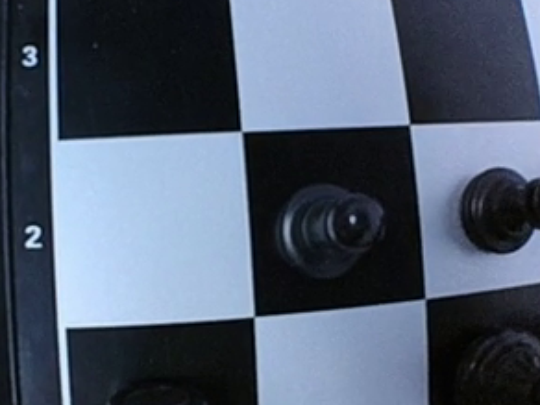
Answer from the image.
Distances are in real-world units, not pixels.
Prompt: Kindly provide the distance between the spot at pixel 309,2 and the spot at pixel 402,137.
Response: 3.0 cm.

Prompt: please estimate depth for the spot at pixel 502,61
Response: 12.0 cm.

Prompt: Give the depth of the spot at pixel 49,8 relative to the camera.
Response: 10.2 cm.

